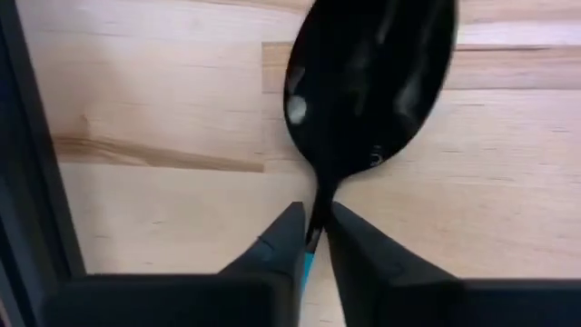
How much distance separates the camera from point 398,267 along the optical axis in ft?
0.198

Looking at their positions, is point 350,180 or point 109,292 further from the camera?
point 350,180

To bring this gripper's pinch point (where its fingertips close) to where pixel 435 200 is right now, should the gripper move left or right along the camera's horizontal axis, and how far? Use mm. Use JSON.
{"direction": "right", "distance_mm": 41}

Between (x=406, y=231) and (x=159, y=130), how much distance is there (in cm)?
9.9

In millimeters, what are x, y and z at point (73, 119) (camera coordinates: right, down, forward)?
(-82, -17, 109)

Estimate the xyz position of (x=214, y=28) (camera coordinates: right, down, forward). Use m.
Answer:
(-0.024, -0.043, 0.091)

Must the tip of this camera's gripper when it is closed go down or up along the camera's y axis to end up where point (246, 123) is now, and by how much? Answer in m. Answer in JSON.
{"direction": "up", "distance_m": 0.034}

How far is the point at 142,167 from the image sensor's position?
0.113 m

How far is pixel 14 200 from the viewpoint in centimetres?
10.0

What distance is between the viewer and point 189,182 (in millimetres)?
113

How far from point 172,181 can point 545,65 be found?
128 mm

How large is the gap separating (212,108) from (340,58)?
4.6 cm

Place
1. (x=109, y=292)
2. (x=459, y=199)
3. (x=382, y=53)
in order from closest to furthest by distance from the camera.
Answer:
(x=109, y=292), (x=382, y=53), (x=459, y=199)

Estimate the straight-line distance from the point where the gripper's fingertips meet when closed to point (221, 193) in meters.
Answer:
0.038

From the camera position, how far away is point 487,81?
8.8cm

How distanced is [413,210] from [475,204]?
0.83 inches

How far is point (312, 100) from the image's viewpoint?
8.9cm

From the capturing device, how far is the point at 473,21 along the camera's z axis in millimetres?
83

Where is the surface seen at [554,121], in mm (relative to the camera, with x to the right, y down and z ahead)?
(81, -14, 90)

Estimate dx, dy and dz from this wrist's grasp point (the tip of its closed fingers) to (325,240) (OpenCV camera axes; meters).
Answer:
(0.003, 0.009, 0.003)

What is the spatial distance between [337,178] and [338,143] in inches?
0.47

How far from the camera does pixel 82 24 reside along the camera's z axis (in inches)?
3.77

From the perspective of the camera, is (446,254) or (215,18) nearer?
(215,18)

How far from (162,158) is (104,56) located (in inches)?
1.54

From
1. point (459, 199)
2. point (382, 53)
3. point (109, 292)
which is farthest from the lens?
point (459, 199)

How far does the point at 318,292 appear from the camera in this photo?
12.5cm

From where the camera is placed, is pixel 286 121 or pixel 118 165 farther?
pixel 118 165
